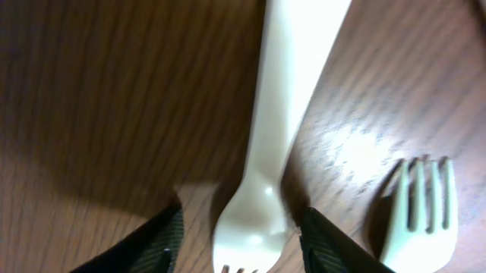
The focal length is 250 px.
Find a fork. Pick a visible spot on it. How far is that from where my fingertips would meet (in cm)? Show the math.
Where the fingertips would meet: pixel (240, 225), depth ≈ 9.5 cm
Fork: pixel (419, 246), depth ≈ 8.6 cm
Forward = object depth − fingertip depth = 8.6 − 9.5 = -0.9 cm
Right of the fingertips ≈ 6.3 cm
Down from the fingertips ≈ 0.4 cm
Straight-line distance = √(forward² + right² + down²) = √((-0.9)² + 6.3² + 0.4²) = 6.4 cm
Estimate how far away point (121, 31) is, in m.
0.067
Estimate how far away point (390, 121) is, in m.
0.079
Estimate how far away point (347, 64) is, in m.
0.071
